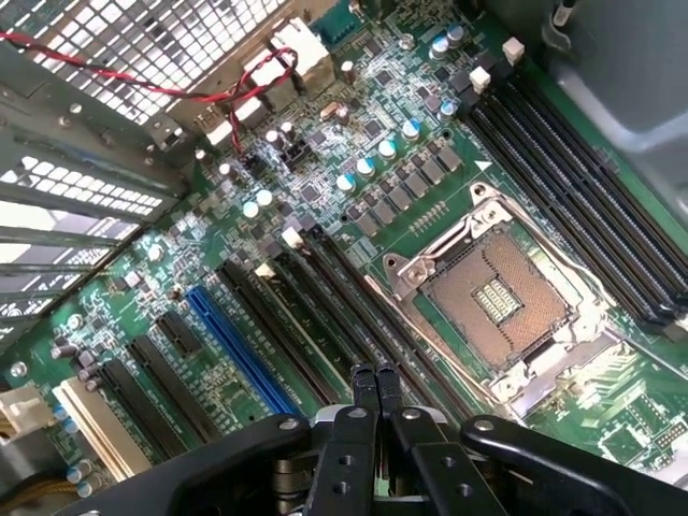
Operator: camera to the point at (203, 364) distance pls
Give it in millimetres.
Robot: 220 mm
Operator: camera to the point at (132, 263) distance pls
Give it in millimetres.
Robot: 225 mm
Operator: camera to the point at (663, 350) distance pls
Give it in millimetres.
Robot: 199 mm
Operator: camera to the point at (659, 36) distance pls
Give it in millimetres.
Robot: 149 mm
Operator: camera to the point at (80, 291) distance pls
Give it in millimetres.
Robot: 227 mm
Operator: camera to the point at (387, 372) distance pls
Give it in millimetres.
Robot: 150 mm
